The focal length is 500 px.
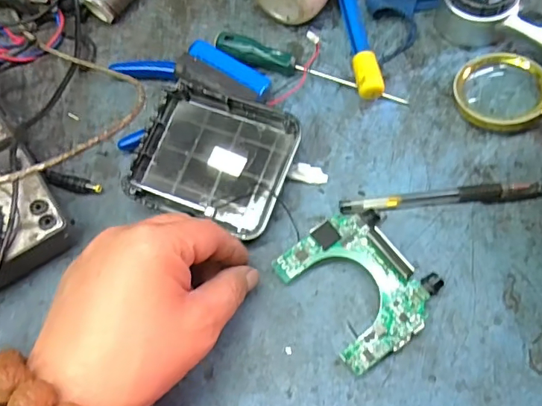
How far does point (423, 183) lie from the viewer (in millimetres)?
359

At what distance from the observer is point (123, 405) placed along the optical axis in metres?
0.23

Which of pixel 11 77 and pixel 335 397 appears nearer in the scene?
pixel 335 397

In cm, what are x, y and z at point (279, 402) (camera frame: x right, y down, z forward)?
(0.6, 12.2, 30.6)

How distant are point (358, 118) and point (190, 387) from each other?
22.7cm

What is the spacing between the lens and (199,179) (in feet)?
1.21

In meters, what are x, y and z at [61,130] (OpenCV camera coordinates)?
(-0.168, -0.058, 0.406)

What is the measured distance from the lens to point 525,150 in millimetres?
363

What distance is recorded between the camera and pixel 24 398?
0.21 metres

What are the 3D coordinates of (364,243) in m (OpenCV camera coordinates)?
(0.062, 0.027, 0.330)

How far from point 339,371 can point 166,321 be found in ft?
0.40

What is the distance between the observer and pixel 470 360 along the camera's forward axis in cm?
30.8

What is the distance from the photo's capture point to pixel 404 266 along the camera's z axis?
0.31 metres

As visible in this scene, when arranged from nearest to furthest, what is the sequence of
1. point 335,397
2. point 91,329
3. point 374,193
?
point 91,329 → point 335,397 → point 374,193

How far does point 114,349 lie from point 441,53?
1.103 feet

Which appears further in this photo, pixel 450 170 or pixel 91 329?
pixel 450 170

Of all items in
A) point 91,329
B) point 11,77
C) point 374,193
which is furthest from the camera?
point 11,77

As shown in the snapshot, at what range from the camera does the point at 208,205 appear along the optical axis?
0.36 m

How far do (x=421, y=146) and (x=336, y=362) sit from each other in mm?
170

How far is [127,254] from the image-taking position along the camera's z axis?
249 mm

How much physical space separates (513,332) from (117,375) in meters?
0.24

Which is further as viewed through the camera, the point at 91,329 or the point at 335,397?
the point at 335,397

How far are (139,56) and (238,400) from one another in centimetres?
29.1
